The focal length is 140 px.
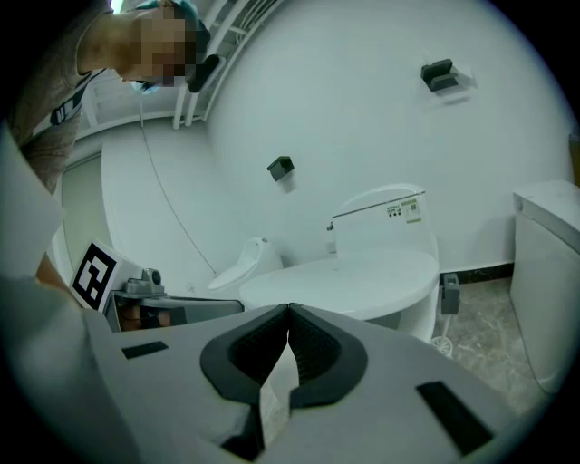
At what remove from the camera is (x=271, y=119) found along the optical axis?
3.029ft

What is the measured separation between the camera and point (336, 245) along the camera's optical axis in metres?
0.588

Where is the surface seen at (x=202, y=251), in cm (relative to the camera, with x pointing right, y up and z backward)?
(-103.3, -21.7, -145.4)

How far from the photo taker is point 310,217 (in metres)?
1.044

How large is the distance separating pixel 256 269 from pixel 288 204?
58.9cm

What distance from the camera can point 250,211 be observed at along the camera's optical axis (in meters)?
1.551

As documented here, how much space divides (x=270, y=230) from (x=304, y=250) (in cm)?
43.4

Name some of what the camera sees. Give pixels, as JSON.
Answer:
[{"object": "lid", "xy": [353, 276]}]

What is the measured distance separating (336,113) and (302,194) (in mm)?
591

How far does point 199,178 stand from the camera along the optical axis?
5.073 ft

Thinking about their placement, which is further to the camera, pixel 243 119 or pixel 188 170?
pixel 188 170

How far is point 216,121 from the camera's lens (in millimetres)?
1428

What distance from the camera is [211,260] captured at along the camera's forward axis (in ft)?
4.917

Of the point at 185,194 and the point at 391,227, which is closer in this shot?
the point at 391,227

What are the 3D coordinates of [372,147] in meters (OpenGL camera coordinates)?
(0.446, 0.462, -0.596)

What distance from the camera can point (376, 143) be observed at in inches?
22.66

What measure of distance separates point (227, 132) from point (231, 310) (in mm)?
1907

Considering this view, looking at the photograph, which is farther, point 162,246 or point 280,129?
point 162,246
